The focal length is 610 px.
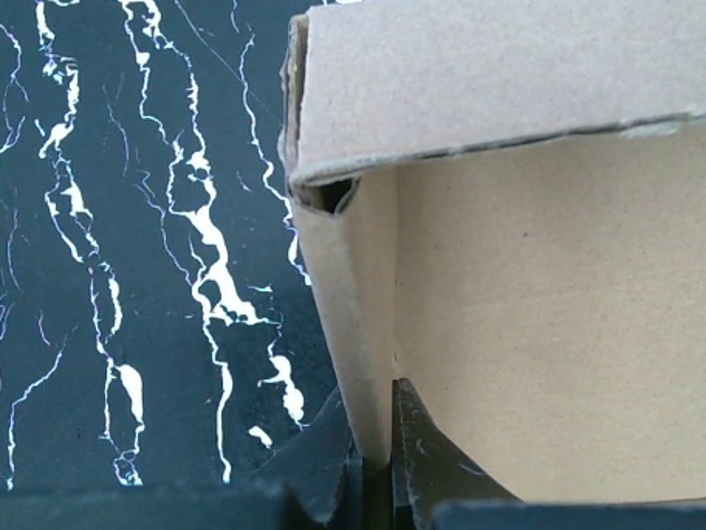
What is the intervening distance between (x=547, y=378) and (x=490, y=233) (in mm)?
49

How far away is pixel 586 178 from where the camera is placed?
139 mm

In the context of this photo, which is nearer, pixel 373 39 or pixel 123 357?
pixel 373 39

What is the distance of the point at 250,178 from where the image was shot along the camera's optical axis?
0.284m

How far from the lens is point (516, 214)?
0.142m

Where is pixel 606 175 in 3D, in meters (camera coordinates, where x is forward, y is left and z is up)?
(0.138, -0.059, 0.021)

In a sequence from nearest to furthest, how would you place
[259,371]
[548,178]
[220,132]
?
1. [548,178]
2. [259,371]
3. [220,132]

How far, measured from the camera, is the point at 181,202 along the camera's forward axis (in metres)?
0.289

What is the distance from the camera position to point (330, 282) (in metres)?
0.077

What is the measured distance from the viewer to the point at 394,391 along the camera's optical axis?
12.5 centimetres

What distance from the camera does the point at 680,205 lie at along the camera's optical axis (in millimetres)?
139

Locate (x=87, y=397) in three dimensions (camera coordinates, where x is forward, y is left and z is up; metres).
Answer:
(0.272, 0.118, -0.059)

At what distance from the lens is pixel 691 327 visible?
153 mm

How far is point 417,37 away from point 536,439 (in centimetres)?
13.0

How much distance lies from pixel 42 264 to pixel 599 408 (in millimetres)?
258

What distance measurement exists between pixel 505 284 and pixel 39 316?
233mm

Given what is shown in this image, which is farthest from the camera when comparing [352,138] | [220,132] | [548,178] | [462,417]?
[220,132]

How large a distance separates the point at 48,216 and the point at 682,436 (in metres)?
0.290

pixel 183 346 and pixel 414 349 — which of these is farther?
pixel 183 346

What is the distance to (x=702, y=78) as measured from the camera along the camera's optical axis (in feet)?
0.225

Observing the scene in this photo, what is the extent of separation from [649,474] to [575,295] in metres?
0.082

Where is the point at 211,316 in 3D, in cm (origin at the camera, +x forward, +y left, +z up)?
(26.9, 6.2, -2.3)

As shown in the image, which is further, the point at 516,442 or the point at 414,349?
the point at 516,442
